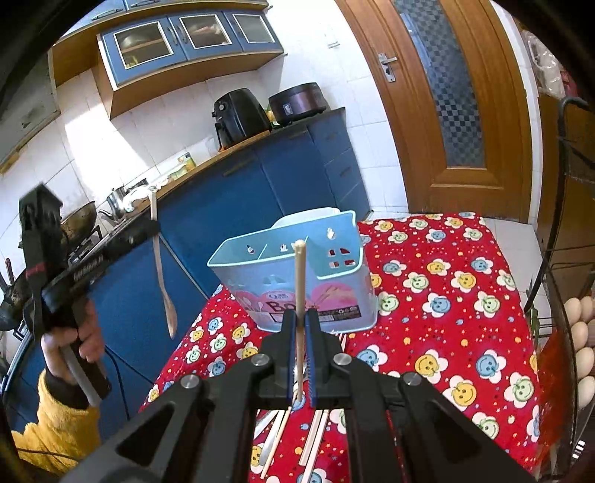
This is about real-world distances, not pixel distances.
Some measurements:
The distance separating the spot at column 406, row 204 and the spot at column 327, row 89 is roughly 0.94 m.
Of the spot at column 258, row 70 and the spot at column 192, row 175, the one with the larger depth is the spot at column 258, row 70.
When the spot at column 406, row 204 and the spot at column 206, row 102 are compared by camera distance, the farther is the spot at column 406, row 204.
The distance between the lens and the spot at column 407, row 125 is 1.03 m.
